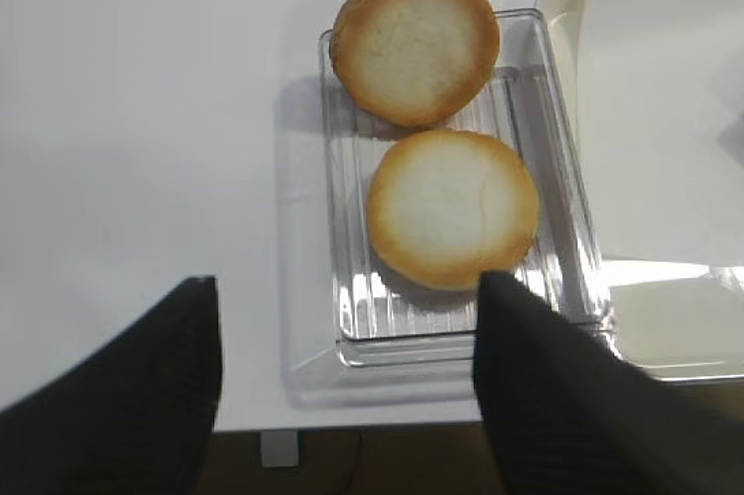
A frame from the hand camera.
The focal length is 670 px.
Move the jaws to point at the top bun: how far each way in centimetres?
right 4.7 cm / up 1.4 cm
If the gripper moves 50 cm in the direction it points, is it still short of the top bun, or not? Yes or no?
no
